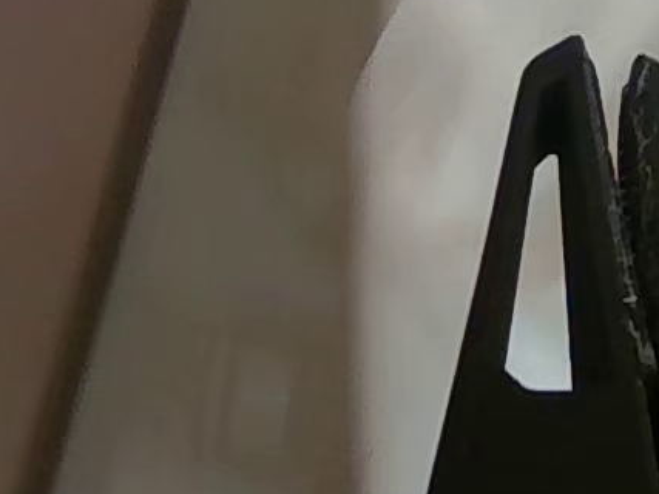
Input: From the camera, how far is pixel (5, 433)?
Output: 117.4 cm.
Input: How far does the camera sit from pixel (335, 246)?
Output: 111.6 cm.
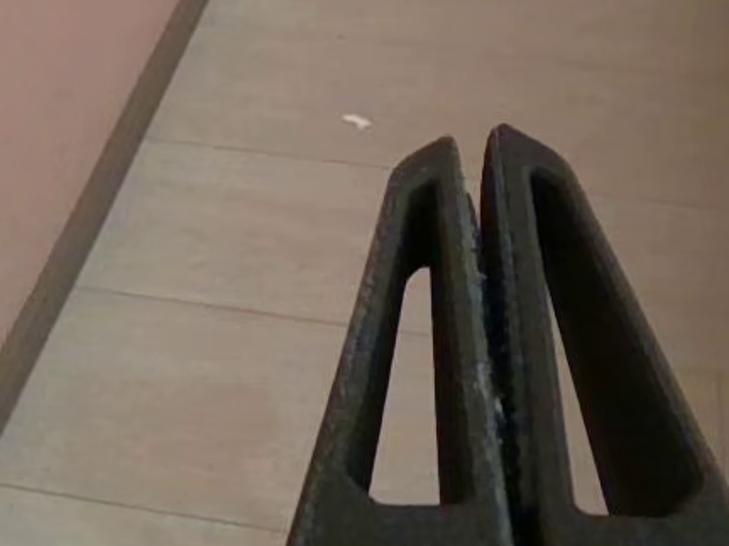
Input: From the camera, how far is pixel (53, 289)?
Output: 96.2 cm.
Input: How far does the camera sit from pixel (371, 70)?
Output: 117.7 cm.
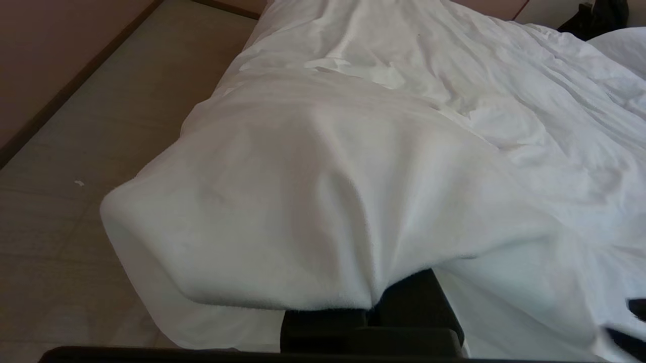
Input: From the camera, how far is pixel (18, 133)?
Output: 103.0 cm.
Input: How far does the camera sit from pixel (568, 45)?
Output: 157.0 cm.
